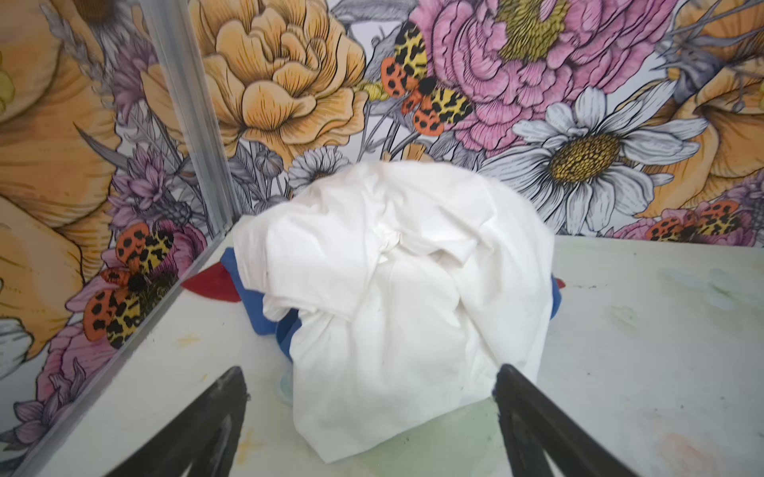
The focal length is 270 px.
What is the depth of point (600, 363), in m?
0.30
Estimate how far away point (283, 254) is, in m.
0.23
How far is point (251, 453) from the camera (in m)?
0.22
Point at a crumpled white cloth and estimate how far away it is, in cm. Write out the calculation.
Pixel: (393, 268)
Endpoints: (279, 345), (546, 227)
Apparent span = sqrt((546 - 279)**2 + (345 - 227)**2) = 292 px
Actual span ~ 29.8 cm
Depth = focal length * actual span / apparent span = 270 * 29.8 / 292 = 27.6 cm
